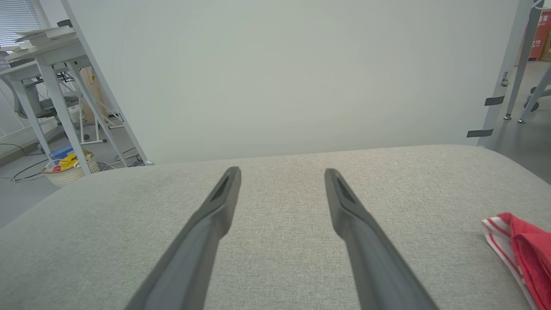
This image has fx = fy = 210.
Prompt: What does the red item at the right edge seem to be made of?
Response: Fabric

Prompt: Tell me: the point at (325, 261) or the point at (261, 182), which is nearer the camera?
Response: point at (325, 261)

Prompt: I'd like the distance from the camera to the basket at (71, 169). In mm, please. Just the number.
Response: 1276

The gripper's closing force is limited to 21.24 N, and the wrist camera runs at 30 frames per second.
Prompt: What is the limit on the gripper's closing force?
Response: The gripper's closing force is limited to 21.24 N.

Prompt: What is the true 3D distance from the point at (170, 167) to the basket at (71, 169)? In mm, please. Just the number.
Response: 1261

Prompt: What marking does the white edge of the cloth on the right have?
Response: The white edge of the cloth has red stripes.

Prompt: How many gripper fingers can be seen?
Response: Two

